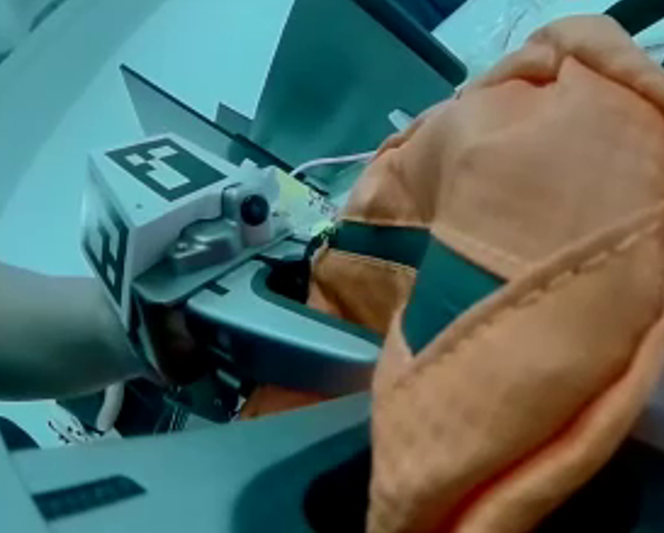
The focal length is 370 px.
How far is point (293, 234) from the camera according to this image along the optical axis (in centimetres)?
24.6

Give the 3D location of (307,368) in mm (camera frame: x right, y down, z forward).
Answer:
(-11, 43, 166)

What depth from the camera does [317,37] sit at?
44.2 centimetres

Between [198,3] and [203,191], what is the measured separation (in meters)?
3.419

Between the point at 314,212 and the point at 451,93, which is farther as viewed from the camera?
the point at 314,212

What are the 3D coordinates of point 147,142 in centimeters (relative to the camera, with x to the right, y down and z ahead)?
(-11.7, -7.0, 22.7)

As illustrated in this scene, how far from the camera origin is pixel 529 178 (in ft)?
0.220

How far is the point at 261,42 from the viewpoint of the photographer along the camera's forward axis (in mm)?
2816

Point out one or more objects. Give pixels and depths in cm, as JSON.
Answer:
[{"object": "backpack", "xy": [548, 200], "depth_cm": 6.4}]

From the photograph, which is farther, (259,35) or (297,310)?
(259,35)

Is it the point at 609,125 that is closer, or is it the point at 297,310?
the point at 609,125

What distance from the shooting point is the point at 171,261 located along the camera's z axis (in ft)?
0.646

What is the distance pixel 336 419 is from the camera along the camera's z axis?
3.49 inches

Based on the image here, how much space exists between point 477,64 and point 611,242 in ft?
1.528

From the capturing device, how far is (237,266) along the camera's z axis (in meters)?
0.211

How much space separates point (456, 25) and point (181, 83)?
2.633 meters

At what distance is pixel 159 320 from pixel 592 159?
0.201 m

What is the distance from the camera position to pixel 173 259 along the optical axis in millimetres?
195
